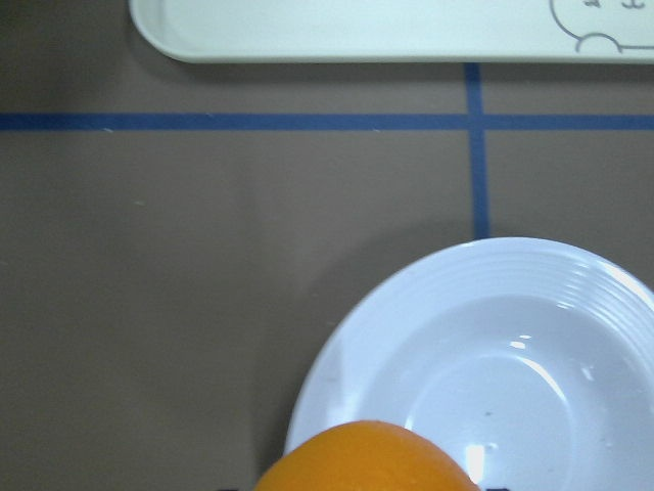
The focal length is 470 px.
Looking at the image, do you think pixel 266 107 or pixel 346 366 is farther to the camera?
pixel 266 107

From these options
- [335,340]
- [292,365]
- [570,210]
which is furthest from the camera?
[570,210]

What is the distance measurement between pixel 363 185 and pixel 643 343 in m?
0.163

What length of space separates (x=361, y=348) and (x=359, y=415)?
32 millimetres

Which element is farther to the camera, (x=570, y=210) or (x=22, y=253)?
(x=570, y=210)

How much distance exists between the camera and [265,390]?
0.239 metres

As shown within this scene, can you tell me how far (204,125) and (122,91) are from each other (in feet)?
0.153

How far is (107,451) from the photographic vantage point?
229 mm

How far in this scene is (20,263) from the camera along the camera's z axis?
0.768 ft

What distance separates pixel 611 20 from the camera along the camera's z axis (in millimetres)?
276

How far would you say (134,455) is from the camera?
229mm

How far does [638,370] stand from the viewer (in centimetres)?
23.8

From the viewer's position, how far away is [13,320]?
230 millimetres

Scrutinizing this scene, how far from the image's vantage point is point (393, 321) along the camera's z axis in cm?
22.7

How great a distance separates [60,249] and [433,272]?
0.607ft

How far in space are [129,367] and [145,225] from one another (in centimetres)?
7.1

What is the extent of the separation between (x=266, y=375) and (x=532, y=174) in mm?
181

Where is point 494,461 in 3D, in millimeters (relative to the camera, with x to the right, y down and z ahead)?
(85, 110, 242)

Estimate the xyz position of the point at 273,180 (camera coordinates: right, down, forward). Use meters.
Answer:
(-0.028, -0.035, 0.248)

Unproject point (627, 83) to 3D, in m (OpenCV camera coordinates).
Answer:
(0.176, -0.096, 0.276)

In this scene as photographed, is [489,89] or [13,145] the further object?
[489,89]

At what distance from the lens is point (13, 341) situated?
9.02 inches

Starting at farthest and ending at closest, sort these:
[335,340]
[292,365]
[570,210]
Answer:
1. [570,210]
2. [292,365]
3. [335,340]
